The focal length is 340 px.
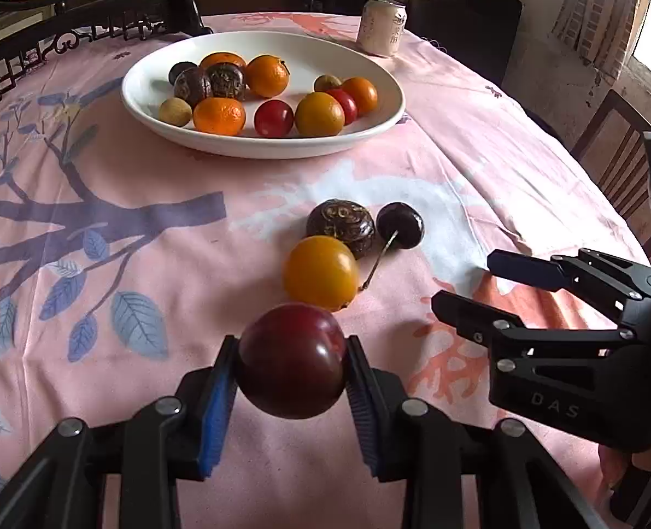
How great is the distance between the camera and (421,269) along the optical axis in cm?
20.3

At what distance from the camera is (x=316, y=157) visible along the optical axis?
0.794 feet

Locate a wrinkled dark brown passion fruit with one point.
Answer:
(342, 227)

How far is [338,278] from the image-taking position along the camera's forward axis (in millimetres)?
155

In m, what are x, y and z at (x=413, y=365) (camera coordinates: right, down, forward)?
(0.046, 0.052, 0.165)

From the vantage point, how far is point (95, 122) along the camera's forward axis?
22.8 cm

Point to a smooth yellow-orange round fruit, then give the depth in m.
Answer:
(321, 273), 0.152 m

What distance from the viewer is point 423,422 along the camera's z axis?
0.243 feet

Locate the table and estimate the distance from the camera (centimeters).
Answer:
(44,348), 12.4 centimeters

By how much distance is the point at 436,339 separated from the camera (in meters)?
0.176

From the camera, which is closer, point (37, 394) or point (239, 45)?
point (37, 394)

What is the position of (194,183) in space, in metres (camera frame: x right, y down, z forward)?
(-0.087, -0.054, 0.207)

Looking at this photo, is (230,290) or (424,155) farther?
(424,155)

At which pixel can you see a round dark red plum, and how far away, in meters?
(291, 360), 0.098 meters

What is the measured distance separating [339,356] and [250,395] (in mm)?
33

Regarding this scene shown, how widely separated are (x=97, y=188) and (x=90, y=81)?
22.0 centimetres

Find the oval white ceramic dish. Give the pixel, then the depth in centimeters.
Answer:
[377, 75], 30.8 centimeters

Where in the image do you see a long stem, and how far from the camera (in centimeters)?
(377, 262), 19.1 centimeters

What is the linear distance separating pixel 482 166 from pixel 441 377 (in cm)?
21.5

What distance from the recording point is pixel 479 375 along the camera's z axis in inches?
6.57

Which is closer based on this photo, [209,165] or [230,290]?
[230,290]

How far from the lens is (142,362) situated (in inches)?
5.42

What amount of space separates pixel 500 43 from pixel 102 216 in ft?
5.388
